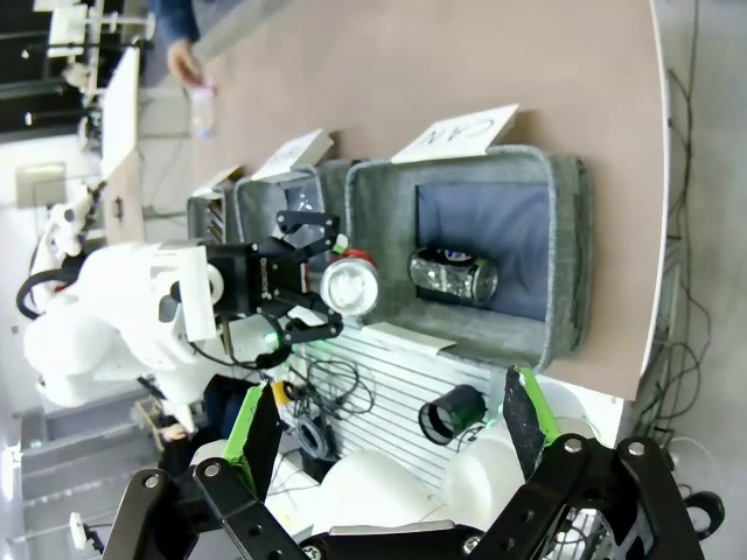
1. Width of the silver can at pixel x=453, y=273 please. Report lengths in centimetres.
Roughly 5.5 centimetres.
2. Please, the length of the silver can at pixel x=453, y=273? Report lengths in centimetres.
11.9 centimetres, roughly.
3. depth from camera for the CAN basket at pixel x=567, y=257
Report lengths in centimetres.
The camera is 36.7 centimetres from the CAN basket at pixel x=567, y=257.
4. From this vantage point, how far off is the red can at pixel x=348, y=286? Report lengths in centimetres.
It's 39.5 centimetres away.
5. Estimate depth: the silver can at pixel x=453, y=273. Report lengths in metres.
0.512 metres or so.
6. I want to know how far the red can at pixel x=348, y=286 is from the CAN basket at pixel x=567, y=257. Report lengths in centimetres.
Somewhere around 20.8 centimetres.
